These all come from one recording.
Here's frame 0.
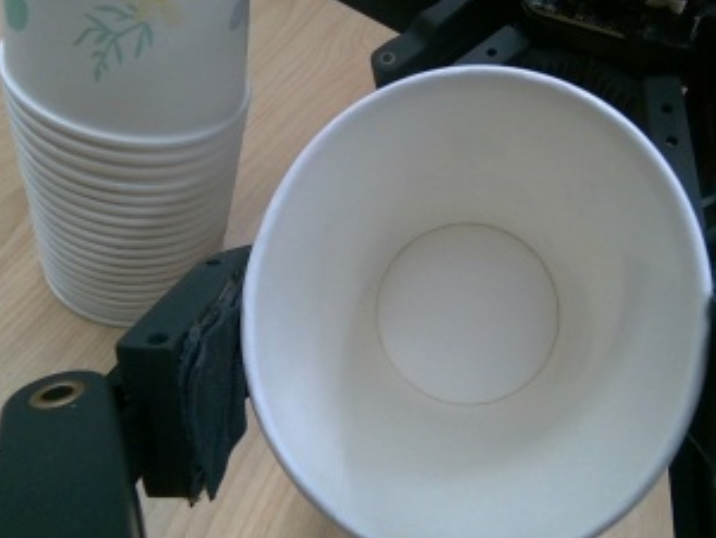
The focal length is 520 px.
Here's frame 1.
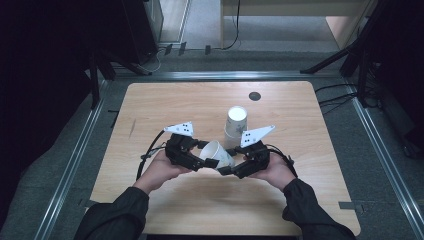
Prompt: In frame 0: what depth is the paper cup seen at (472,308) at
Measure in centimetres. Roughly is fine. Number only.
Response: 13

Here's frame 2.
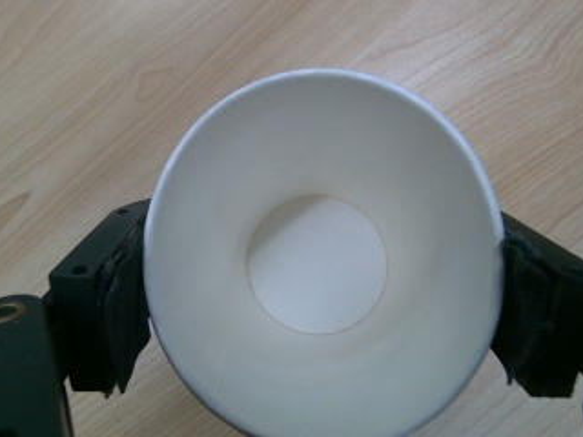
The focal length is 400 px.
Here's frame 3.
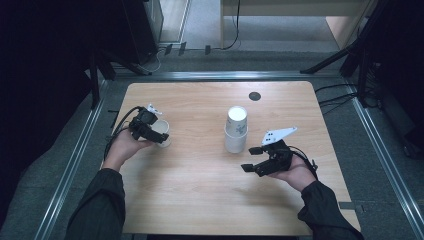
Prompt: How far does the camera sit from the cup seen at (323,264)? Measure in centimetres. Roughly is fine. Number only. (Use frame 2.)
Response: 15

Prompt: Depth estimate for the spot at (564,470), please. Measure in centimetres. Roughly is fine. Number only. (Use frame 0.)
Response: 9

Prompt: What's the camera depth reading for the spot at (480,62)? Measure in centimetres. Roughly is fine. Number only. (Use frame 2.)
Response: 17

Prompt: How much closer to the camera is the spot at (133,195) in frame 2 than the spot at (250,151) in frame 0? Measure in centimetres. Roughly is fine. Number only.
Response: 15

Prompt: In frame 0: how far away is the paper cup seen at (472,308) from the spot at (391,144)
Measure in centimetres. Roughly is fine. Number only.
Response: 5

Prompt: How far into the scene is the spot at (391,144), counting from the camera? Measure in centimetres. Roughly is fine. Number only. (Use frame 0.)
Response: 9

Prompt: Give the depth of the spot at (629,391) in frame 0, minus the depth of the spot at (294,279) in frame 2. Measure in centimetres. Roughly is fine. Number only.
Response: -6

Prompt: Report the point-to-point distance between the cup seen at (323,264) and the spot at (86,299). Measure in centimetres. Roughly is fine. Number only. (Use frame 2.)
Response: 9

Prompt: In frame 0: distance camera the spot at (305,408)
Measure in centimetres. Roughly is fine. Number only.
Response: 9

